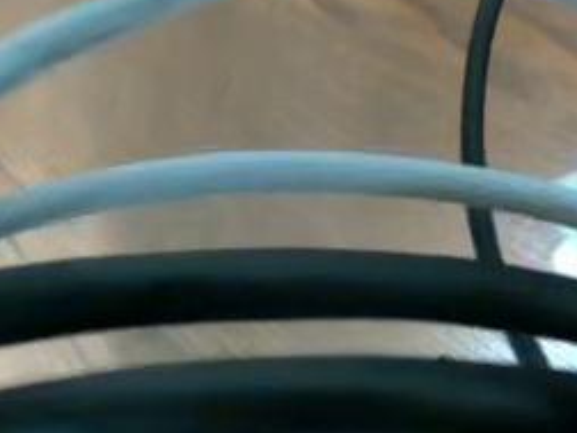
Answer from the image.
| point (x=280, y=3) camera range (m) | 0.313 |
| closer one (point (x=372, y=145), point (x=568, y=53)) | point (x=568, y=53) |
| depth at point (x=390, y=33) (m) | 0.270 |
| range to point (x=500, y=19) (m) | 0.234 |
| depth reading for point (x=303, y=74) (m) | 0.307 |
| point (x=310, y=108) z distance from camera (m) | 0.305 |
| 3D dist point (x=372, y=145) to point (x=280, y=3) (m) | 0.079 |
